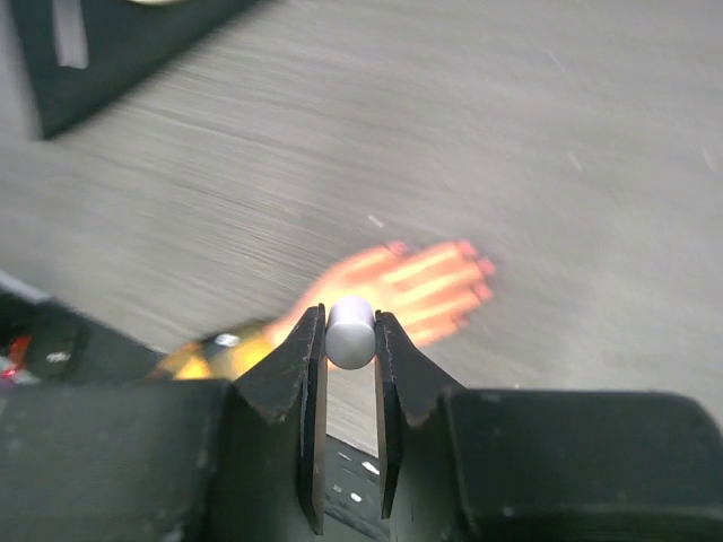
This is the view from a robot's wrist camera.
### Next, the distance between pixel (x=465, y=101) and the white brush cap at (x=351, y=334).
327 mm.

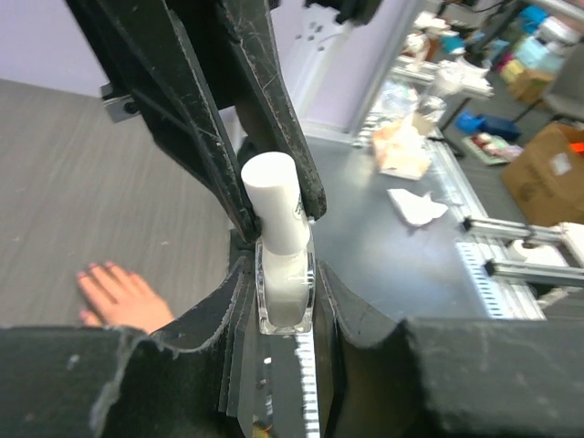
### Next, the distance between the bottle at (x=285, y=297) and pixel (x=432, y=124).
917 mm.

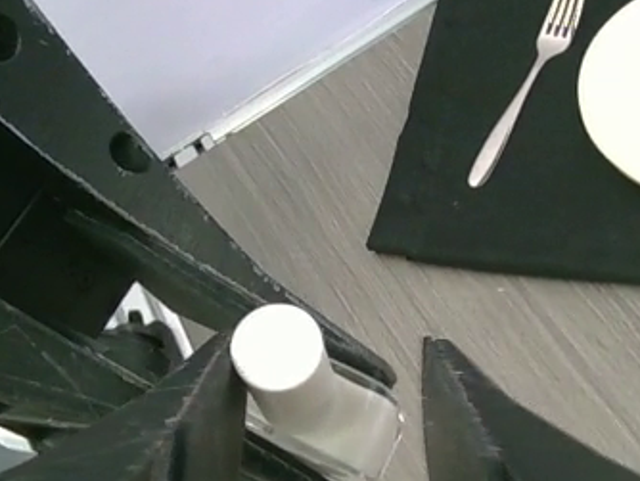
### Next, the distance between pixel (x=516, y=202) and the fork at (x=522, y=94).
97 mm.

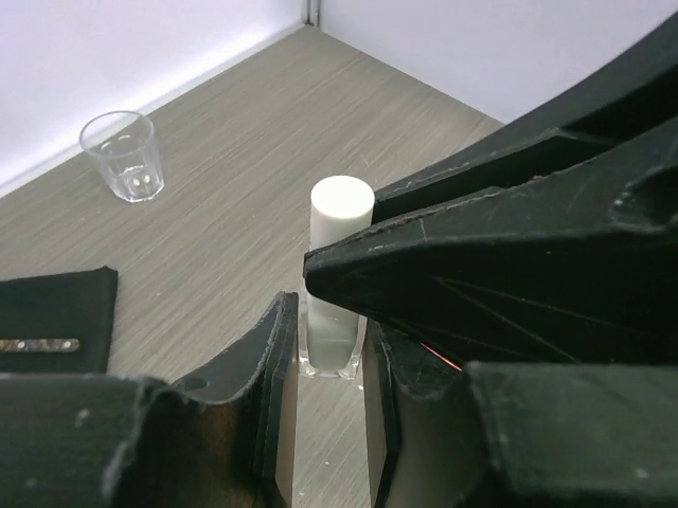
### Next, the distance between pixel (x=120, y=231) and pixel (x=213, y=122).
231 mm.

